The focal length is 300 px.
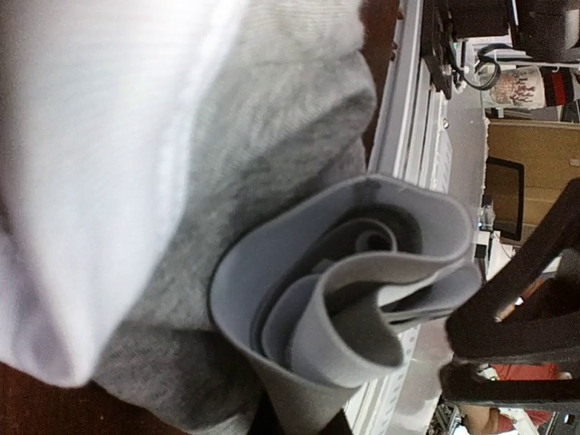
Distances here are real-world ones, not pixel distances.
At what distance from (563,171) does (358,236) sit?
9.320ft

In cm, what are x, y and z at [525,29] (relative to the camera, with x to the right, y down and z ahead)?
(19.4, -16.9, 17.3)

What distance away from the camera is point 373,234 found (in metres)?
0.073

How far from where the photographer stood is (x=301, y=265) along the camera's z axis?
0.219 ft

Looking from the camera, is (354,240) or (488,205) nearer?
(354,240)

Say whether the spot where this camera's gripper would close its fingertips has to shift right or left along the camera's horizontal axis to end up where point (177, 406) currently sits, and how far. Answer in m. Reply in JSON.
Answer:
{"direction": "left", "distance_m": 0.027}

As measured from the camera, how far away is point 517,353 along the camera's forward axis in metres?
0.070

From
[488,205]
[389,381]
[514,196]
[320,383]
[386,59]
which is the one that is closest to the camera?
[320,383]

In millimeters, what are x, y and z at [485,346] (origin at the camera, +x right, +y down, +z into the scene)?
(59, 38, 78)

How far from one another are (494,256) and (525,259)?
2.907ft

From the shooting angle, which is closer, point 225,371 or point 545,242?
point 225,371

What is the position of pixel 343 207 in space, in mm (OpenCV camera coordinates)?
(10, -4, 70)

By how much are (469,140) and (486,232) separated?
0.361 m

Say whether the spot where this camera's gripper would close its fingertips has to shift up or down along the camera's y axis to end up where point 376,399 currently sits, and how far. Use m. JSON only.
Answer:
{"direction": "down", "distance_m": 0.068}

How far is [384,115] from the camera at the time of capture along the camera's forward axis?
0.177 meters

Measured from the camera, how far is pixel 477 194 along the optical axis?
0.506m

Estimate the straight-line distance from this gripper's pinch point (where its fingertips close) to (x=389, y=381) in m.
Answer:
0.139

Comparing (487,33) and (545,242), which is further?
(487,33)

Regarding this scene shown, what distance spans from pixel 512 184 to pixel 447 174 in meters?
1.475

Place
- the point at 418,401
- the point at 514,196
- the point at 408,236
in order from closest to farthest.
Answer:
the point at 408,236 < the point at 418,401 < the point at 514,196

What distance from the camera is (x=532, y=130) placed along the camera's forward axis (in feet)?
7.125

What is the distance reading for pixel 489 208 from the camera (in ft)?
1.908

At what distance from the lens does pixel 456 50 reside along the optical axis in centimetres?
24.1

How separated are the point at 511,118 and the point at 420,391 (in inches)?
120.73

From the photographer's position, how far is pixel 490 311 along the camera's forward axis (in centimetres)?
8.4

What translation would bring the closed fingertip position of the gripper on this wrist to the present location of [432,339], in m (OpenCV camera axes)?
(0.153, 0.078, 0.218)

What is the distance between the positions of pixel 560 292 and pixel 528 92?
603 mm
